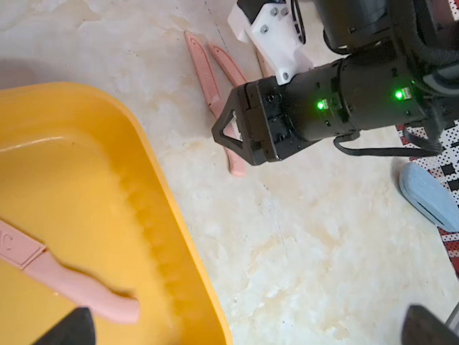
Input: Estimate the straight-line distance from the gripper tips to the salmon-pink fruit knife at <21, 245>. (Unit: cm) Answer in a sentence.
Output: From the fingertips, the distance to the salmon-pink fruit knife at <21, 245> comes to 21.0 cm.
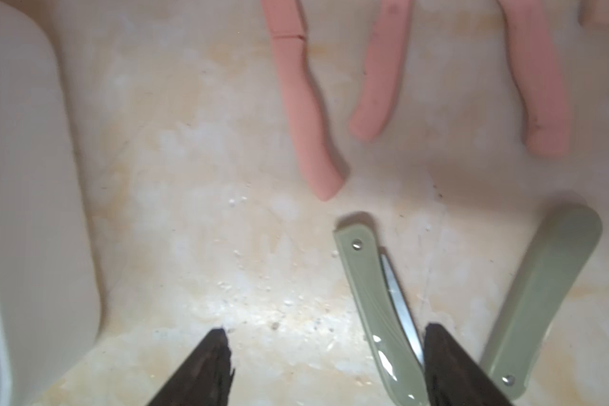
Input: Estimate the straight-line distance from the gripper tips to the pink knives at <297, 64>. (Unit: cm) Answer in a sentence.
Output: From the fingertips, the distance to the pink knives at <297, 64> comes to 14.0 cm.
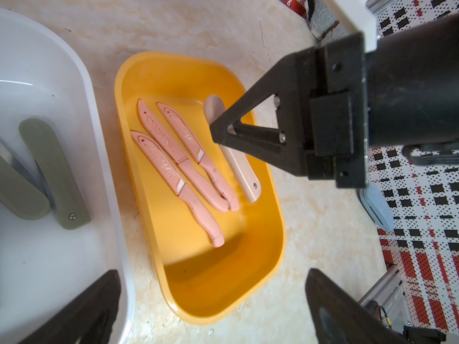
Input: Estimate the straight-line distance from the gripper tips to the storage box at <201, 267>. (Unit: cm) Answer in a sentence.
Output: From the fingertips, the distance to the storage box at <201, 267> comes to 15.8 cm.
